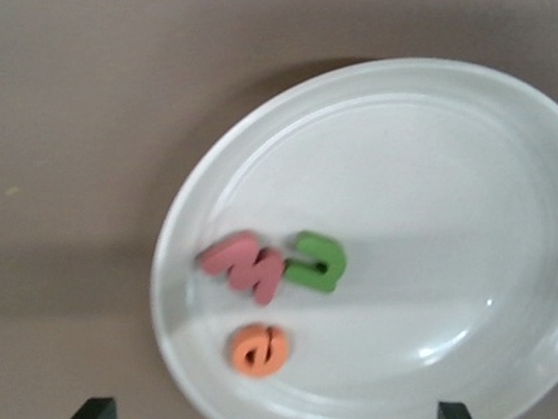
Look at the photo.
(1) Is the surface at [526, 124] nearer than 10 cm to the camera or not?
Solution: Nope
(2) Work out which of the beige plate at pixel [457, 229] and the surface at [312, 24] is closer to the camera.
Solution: The surface at [312, 24], by the look of it.
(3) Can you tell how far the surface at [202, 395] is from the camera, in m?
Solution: About 0.244 m from the camera.
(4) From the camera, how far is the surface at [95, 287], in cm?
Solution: I'd say 24.5 cm.
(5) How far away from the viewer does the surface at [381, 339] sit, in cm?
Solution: 26.0 cm, roughly.
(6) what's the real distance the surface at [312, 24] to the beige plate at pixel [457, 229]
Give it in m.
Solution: About 0.108 m apart.
